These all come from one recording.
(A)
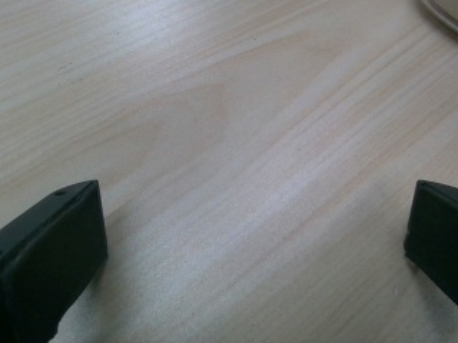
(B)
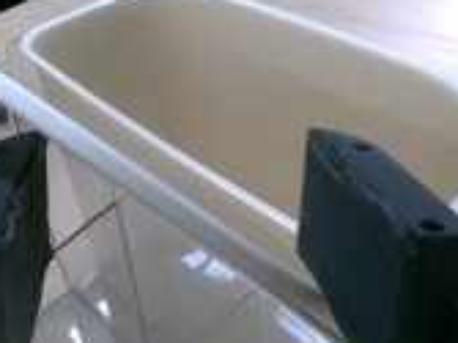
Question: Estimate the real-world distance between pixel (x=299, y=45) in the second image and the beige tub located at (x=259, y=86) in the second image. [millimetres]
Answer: Approx. 28mm.

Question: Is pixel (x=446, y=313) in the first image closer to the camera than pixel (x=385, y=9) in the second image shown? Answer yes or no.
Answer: Yes.

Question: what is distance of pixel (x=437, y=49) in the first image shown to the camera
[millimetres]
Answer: Approx. 142mm.

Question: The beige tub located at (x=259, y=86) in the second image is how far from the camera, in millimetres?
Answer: Approx. 234mm.

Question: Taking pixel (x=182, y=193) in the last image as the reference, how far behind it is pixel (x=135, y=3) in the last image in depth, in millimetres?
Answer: Approx. 72mm.

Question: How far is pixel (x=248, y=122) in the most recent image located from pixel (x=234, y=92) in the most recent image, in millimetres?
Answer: Approx. 14mm.

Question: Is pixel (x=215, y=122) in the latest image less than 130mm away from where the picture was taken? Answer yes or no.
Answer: No.

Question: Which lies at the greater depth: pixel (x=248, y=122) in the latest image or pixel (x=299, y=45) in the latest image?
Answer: Pixel (x=248, y=122) in the latest image.

